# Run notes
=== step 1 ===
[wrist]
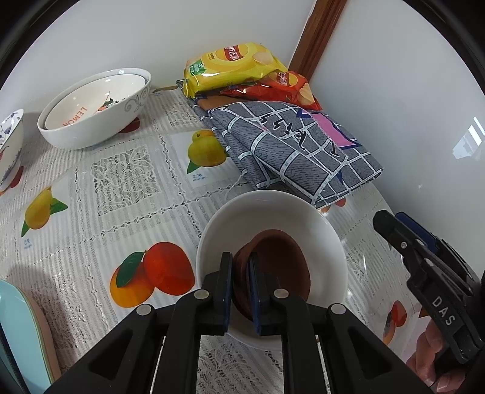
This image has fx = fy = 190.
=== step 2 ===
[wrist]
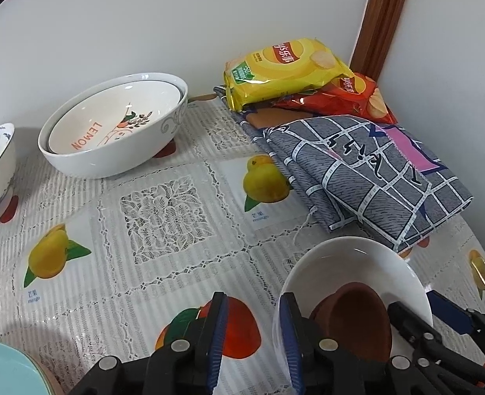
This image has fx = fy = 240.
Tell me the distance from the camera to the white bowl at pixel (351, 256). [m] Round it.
0.16
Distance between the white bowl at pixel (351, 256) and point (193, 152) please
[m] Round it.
0.22
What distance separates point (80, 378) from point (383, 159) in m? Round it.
0.40
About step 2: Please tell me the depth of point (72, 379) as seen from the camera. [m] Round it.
0.12
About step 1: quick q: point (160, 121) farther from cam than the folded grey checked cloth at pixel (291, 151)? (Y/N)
Y
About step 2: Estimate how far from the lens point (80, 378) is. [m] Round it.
0.12
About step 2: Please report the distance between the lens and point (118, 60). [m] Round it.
0.30
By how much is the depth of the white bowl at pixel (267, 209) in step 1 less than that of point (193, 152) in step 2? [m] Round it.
0.14
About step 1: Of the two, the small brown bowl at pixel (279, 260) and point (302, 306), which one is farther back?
small brown bowl at pixel (279, 260)
